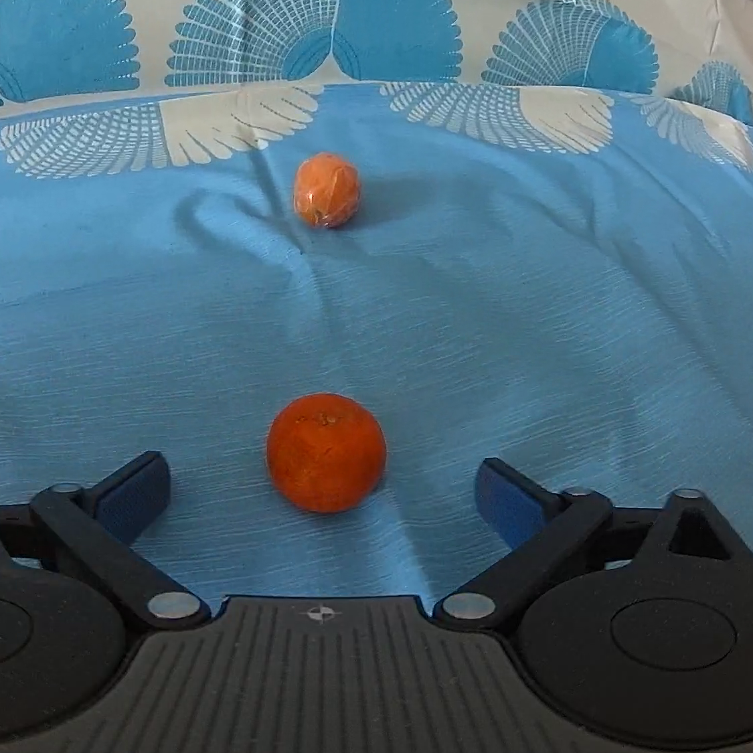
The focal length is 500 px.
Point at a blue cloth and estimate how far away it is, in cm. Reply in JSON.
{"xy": [634, 318], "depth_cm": 21.0}
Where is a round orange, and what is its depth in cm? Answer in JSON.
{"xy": [325, 445], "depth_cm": 14.1}
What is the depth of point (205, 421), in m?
0.17
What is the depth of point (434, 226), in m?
0.26
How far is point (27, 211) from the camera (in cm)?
26.3
